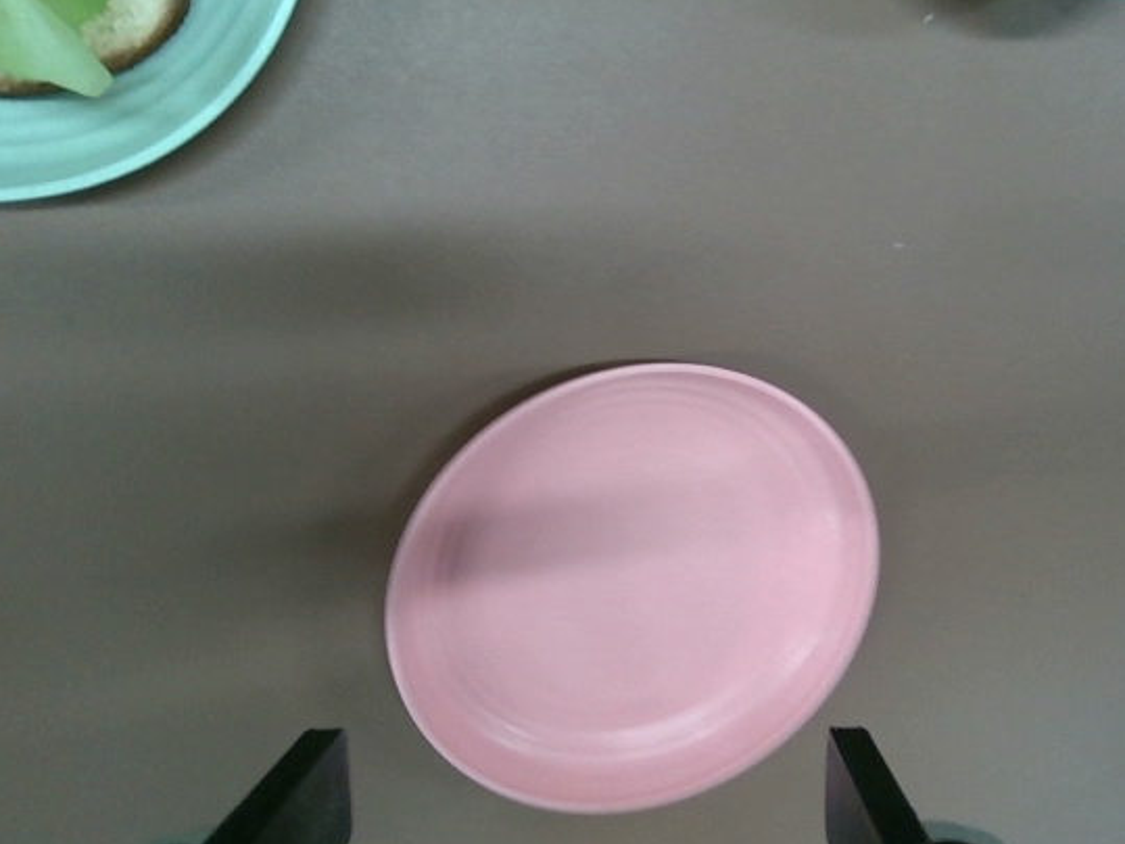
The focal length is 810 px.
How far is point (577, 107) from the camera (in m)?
0.273
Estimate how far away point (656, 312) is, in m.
0.306
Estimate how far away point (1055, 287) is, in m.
0.350
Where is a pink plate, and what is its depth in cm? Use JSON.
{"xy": [631, 585], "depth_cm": 34.0}
